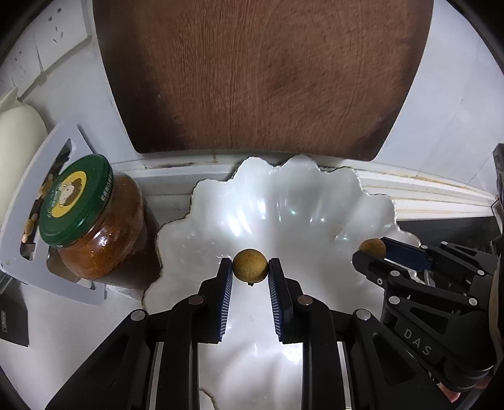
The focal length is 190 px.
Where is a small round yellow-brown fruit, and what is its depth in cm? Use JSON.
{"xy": [250, 265], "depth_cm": 11.2}
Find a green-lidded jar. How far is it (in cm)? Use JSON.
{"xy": [94, 220], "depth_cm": 9.7}
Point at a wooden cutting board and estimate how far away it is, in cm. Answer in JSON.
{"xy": [261, 75], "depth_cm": 11.9}
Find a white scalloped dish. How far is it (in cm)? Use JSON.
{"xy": [283, 202], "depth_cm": 23.6}
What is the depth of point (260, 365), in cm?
15.3
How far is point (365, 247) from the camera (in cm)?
14.1
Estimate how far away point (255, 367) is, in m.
0.150
